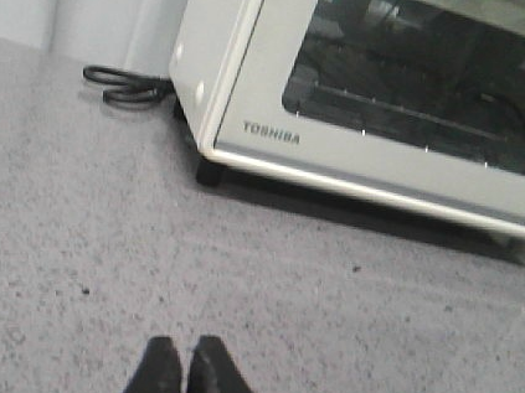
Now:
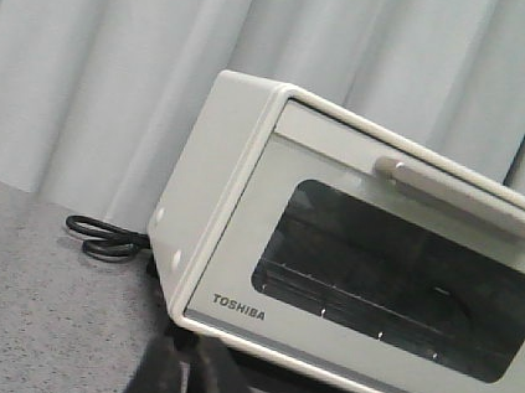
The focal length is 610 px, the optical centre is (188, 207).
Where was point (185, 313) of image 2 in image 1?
[215, 145]
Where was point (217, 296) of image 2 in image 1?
[247, 124]
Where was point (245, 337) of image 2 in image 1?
[281, 164]
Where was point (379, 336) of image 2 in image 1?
[426, 148]
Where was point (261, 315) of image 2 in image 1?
[296, 139]
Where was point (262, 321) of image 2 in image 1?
[298, 145]
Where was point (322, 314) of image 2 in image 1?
[362, 131]
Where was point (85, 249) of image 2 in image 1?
[106, 99]
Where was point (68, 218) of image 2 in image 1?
[85, 69]
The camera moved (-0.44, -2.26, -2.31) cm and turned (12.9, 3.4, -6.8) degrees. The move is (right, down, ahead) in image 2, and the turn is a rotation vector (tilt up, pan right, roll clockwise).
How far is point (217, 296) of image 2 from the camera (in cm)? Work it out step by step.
Same point in image 1: (247, 124)
Lens distortion: small
With the camera's turn undone = (247, 124) rotated by (-12.9, -3.4, 6.8) degrees = (212, 267)
Disparity in y = 267 - 296 = -29 px
Pixels from centre = 267 - 207 = 60 px
Depth = (focal length * move down - pixels from centre * move ahead) / disparity = (610 * (-2.26) - 60 * (-2.31)) / (-29) = (-1378.6 - (-138.6)) / (-29) = -1240 / (-29) = 42.8 cm
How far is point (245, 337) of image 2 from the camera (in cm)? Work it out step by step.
Same point in image 1: (281, 164)
Lens distortion: small
With the camera's turn undone = (281, 164) rotated by (-12.9, -3.4, 6.8) degrees = (241, 311)
Disparity in y = 311 - 337 = -26 px
Pixels from centre = 311 - 207 = 104 px
Depth = (focal length * move down - pixels from centre * move ahead) / disparity = (610 * (-2.26) - 104 * (-2.31)) / (-26) = (-1378.6 - (-240.24)) / (-26) = -1138.36 / (-26) = 43.8 cm
